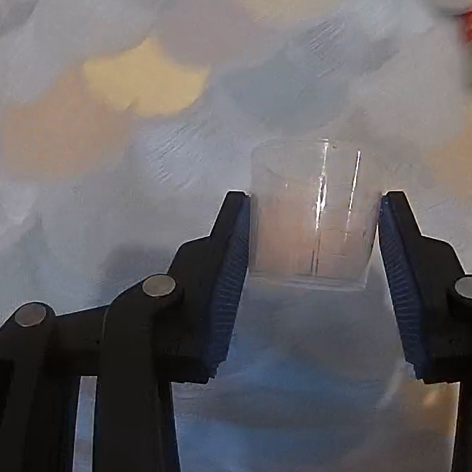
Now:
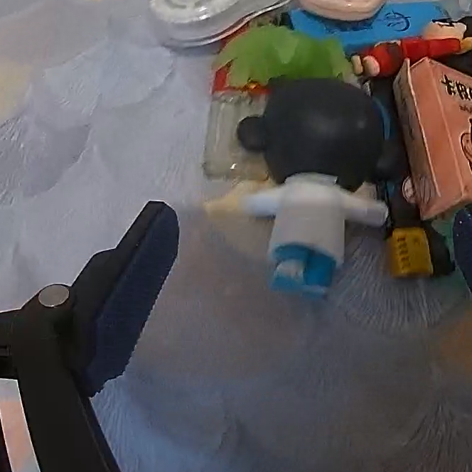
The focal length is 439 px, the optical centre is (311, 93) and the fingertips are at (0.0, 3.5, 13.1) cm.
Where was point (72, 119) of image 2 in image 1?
[376, 34]
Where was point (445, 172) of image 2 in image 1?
out of view
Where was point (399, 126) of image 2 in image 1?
out of view
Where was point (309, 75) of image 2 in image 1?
out of view
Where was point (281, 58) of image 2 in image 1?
out of view
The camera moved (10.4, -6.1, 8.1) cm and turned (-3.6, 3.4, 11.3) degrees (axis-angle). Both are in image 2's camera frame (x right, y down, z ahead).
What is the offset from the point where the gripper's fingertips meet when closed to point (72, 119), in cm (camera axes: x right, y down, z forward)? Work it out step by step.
Same point in image 1: (376, 34)
Lens distortion: too large to triangulate
Estimated depth ≈ 14.9 cm
Right of the camera ≈ -9.1 cm
Down from the camera ≈ 1.0 cm
From the fingertips = (right, down, depth) - fingertips = (-9.1, 1.0, 14.9) - (0.0, 3.5, 13.1) = (-9.1, -2.5, 1.8) cm
Between the fingers? no
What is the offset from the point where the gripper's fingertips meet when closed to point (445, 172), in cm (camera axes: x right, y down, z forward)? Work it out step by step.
Same point in image 1: out of view, so can't triangulate
Estimated depth ≈ 12.9 cm
Right of the camera ≈ 4.1 cm
Down from the camera ≈ 2.4 cm
From the fingertips = (right, down, depth) - fingertips = (4.1, 2.4, 12.9) - (0.0, 3.5, 13.1) = (4.1, -1.1, -0.2) cm
Between the fingers? maybe
